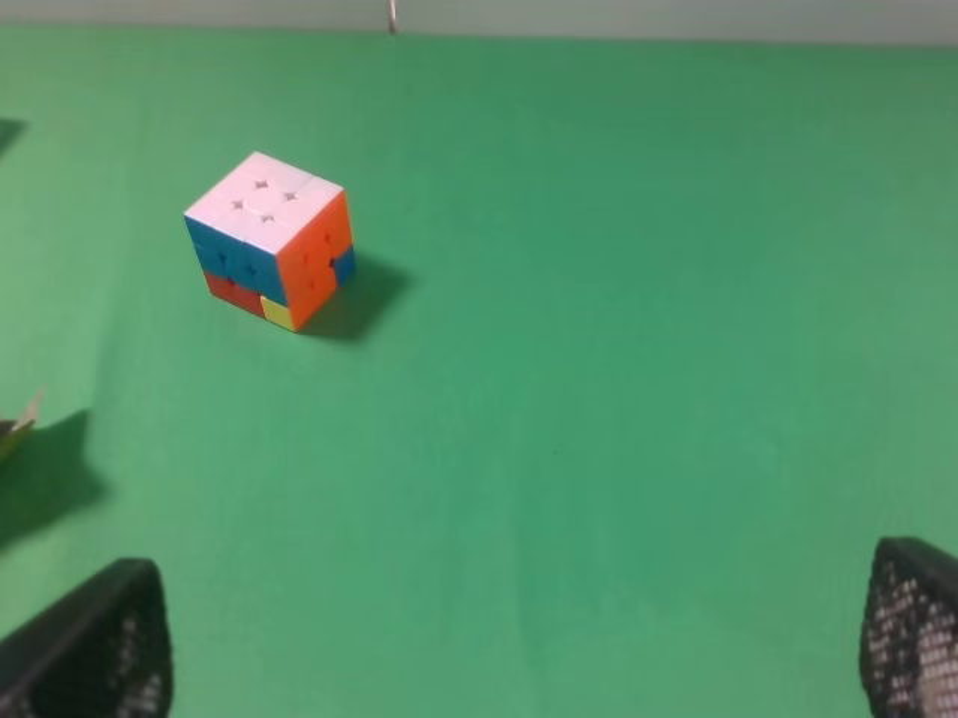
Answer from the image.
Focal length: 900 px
the puzzle cube depth value (centimeters): 43
the puzzle cube left or right of hand: left
